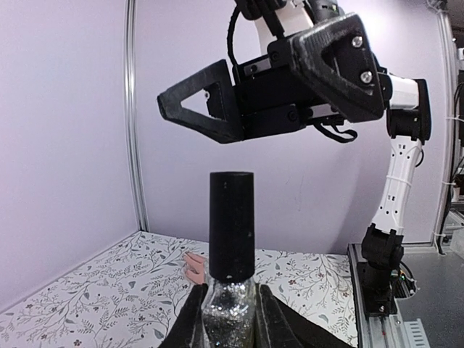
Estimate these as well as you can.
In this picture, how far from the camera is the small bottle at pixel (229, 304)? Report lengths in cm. Around 7.1 centimeters.
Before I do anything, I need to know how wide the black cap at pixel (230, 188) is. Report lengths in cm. My estimate is 1.4 centimeters.
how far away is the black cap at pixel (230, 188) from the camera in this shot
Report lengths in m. It's about 0.074 meters away.
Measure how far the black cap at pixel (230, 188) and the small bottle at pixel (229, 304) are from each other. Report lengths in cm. Roughly 3.8 centimeters.
